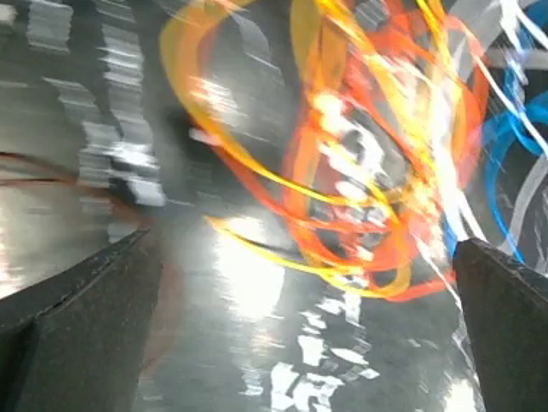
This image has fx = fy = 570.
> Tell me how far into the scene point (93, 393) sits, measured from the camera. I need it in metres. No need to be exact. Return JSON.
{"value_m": 0.10}
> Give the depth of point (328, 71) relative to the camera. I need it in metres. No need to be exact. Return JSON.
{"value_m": 0.24}
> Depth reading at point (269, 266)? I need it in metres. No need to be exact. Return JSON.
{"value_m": 0.26}
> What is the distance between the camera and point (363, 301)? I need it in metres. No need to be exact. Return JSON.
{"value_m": 0.27}
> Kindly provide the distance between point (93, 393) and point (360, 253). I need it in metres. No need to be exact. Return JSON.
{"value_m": 0.18}
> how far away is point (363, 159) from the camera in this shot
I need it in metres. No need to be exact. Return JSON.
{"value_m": 0.26}
